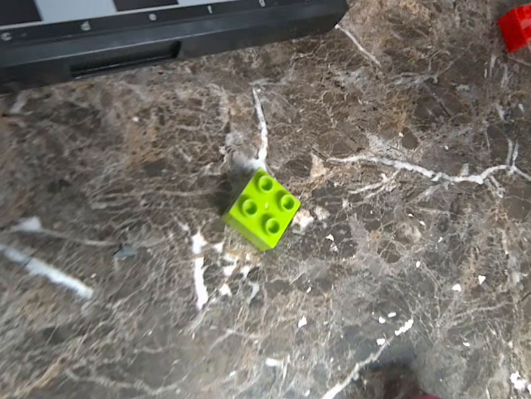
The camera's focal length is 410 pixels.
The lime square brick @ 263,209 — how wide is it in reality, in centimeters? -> 3.1
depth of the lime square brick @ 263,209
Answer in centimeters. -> 23.0
